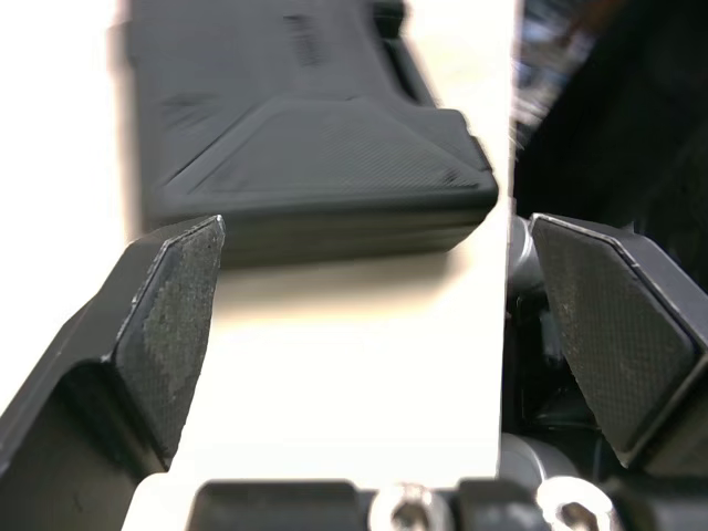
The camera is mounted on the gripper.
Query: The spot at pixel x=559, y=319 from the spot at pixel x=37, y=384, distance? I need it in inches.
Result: Somewhere around 3.5 inches.
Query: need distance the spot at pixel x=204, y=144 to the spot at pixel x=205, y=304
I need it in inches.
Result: It's about 3.8 inches.
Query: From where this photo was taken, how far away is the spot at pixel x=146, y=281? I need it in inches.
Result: It's about 2.5 inches away.
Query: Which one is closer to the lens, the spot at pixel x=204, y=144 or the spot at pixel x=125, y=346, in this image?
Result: The spot at pixel x=125, y=346, I think.
